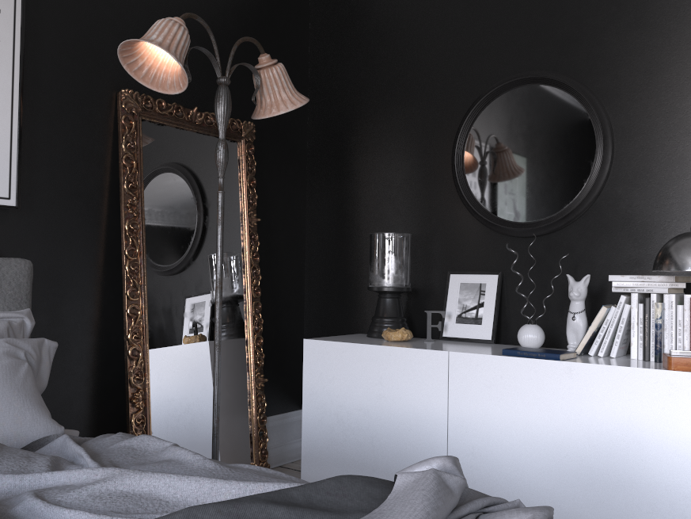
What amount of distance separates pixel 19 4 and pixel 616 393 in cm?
313

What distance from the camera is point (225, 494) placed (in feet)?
5.72

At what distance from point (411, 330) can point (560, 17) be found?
6.50 ft

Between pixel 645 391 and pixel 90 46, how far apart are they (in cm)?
304

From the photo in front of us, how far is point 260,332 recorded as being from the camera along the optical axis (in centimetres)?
426

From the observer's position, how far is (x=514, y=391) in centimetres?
326

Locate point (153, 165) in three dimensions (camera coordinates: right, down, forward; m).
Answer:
(-1.02, -0.50, 3.74)

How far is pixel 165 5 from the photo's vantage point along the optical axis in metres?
3.87

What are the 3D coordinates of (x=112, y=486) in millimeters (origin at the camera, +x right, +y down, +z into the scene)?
(-572, 557, 1712)

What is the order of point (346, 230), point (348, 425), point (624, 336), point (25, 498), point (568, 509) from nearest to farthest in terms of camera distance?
1. point (25, 498)
2. point (568, 509)
3. point (624, 336)
4. point (348, 425)
5. point (346, 230)

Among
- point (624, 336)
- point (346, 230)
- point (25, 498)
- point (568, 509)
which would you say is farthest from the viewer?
point (346, 230)

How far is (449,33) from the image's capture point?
4255mm

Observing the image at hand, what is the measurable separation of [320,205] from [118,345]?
5.73 ft

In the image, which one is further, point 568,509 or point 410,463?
point 410,463

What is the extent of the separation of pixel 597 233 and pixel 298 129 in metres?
2.12

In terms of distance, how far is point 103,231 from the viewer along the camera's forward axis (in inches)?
140

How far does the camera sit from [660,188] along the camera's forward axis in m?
3.53

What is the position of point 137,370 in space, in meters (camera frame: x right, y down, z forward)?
(-1.05, 0.56, 3.51)

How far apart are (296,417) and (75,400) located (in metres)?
1.70

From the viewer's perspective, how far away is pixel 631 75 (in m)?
3.63

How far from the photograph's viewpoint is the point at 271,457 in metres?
4.52

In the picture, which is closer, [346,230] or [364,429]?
[364,429]

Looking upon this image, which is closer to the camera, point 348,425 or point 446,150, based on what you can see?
point 348,425
